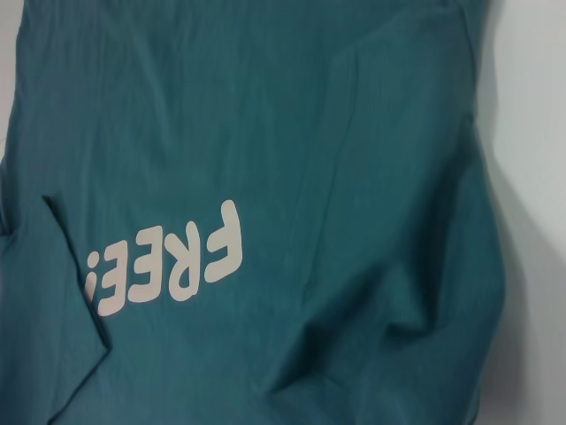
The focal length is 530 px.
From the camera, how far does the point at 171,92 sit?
0.411 m

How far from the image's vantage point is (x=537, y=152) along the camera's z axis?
22.5 centimetres

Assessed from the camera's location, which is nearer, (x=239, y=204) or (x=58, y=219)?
(x=239, y=204)

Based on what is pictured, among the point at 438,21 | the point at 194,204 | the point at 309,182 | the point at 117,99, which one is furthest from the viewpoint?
the point at 117,99

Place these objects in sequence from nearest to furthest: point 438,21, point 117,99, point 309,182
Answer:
1. point 438,21
2. point 309,182
3. point 117,99

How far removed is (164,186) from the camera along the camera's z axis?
389 mm

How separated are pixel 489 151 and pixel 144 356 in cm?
25.3

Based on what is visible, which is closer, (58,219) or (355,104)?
(355,104)

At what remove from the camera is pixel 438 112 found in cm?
24.5

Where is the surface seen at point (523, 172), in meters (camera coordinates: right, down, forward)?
(0.099, -0.018, 0.226)

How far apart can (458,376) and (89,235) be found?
0.330 metres

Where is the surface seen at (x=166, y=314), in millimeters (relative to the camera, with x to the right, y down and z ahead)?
(-80, 66, 355)

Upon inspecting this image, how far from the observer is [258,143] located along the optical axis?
1.096 ft

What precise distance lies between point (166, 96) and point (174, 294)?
0.156m

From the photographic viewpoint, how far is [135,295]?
383 millimetres

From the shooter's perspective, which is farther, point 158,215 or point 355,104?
point 158,215

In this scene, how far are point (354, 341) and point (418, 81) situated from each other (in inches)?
5.01

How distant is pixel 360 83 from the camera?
29.0cm

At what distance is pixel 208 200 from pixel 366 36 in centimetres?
14.3

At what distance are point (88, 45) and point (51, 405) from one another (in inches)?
12.87

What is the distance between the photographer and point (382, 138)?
0.273m

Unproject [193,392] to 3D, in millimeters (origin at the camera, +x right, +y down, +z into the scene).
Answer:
(-57, 106, 321)

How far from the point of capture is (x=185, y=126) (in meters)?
0.389
